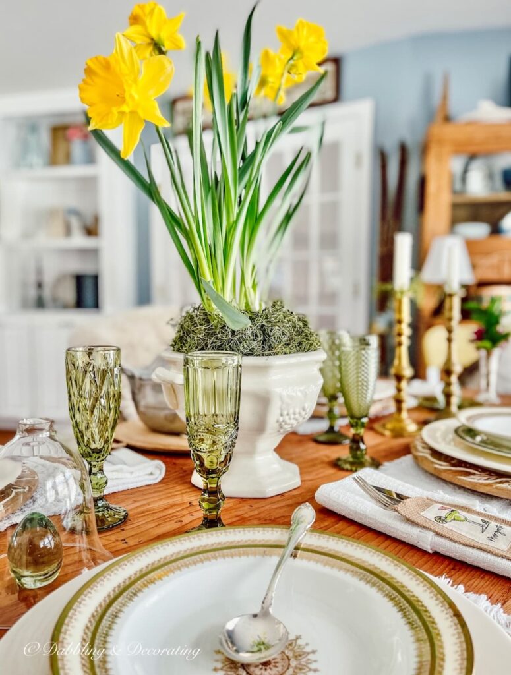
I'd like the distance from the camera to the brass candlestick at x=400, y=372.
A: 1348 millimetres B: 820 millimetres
A
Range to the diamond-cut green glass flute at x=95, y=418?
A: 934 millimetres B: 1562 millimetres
A
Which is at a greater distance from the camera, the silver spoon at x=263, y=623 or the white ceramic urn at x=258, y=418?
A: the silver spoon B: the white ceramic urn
B
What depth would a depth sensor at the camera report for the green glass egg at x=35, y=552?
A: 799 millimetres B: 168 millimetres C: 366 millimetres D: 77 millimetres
A
